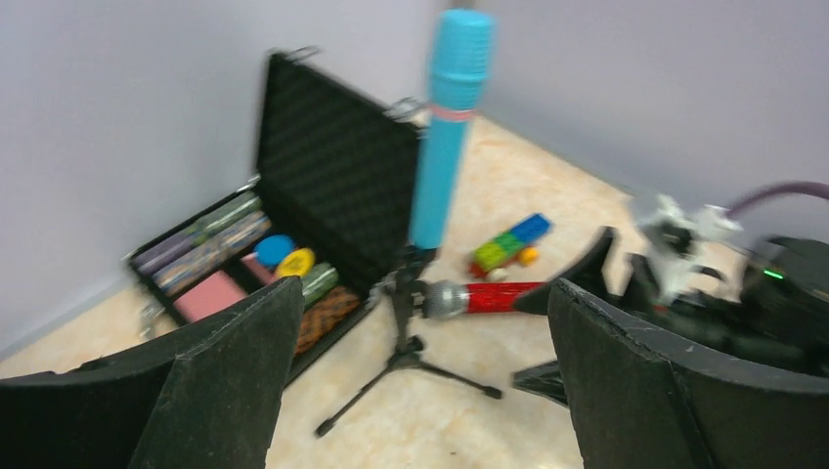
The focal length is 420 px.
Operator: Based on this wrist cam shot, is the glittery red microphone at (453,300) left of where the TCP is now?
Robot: no
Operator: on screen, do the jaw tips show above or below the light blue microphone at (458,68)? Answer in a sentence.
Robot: The jaw tips appear below the light blue microphone at (458,68) in the image.
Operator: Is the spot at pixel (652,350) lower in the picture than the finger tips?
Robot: Yes.
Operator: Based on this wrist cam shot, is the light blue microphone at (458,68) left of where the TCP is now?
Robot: no
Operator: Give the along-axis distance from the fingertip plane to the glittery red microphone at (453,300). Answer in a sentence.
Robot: Looking down the gripper's axis, the fingertips are behind the glittery red microphone at (453,300) by 0.200 meters.
